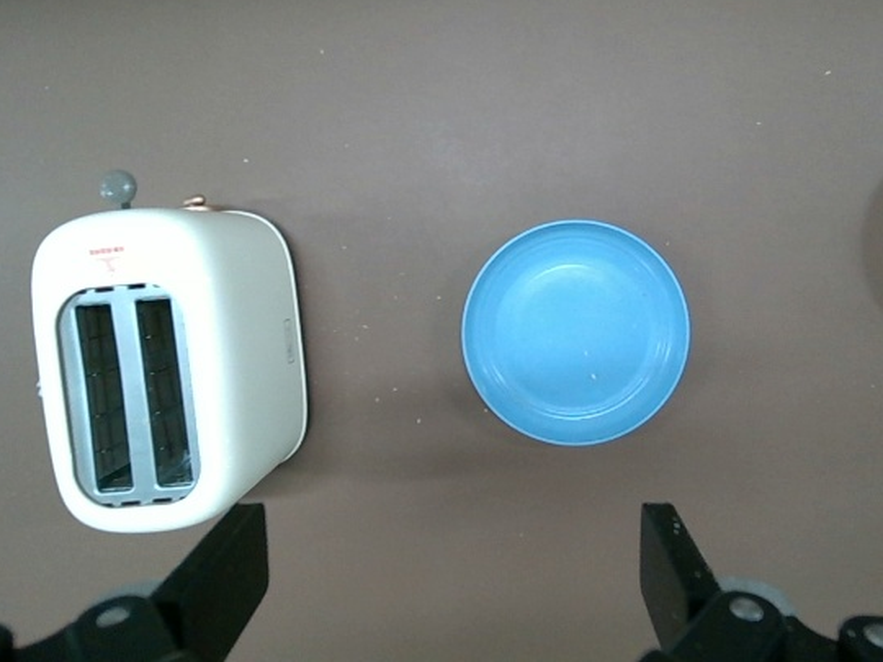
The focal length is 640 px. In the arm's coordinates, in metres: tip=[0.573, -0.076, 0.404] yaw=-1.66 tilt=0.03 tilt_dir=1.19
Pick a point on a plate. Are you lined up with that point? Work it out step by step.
Plate: pixel (576, 322)
Spot straight below the gripper: (500, 311)
Gap right in the picture ≈ 0.067 m
Gap up in the picture ≈ -0.012 m
Picture right, in the arm's axes = (cos(yaw), sin(yaw)) = (cos(-1.66), sin(-1.66)) = (-0.089, -0.996)
Picture up, in the arm's axes = (-sin(yaw), cos(yaw)) = (0.996, -0.089)
Move = gap right × picture right + gap up × picture up = 0.067 × (-0.089, -0.996) + (-0.012) × (0.996, -0.089) = (-0.018, -0.066) m
Target = tip + move = (0.573, -0.076) + (-0.018, -0.066) = (0.555, -0.142) m
Distance to move = √((-0.018)² + (-0.066)²) = 0.068 m
Lined up (within 0.02 m)? 0.068 ≥ 0.02, so no
